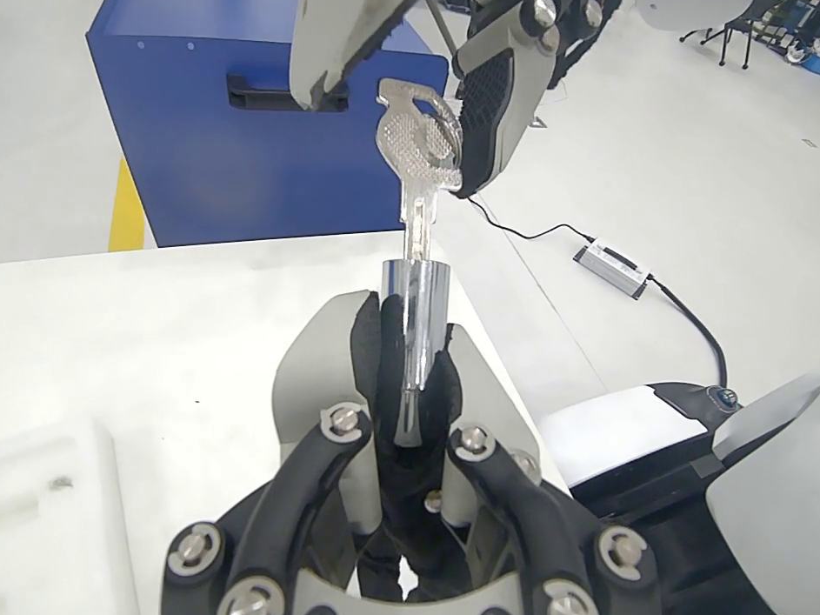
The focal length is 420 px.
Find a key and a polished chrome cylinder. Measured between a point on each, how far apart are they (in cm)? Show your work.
Key: pixel (419, 146), depth ~ 11.7 cm
Polished chrome cylinder: pixel (423, 284), depth ~ 10.9 cm
Offset across the image ~ 4.0 cm
Depth offset = 11.7 - 10.9 = 0.8 cm
Straight-line distance = sqrt(offset across the image**2 + depth offset**2) = sqrt(4.0**2 + 0.8**2) = 4.1 cm
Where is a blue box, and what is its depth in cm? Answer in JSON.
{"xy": [187, 38], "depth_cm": 43.0}
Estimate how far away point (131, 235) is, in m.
1.35
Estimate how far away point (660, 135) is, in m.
2.72
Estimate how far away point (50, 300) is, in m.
0.45
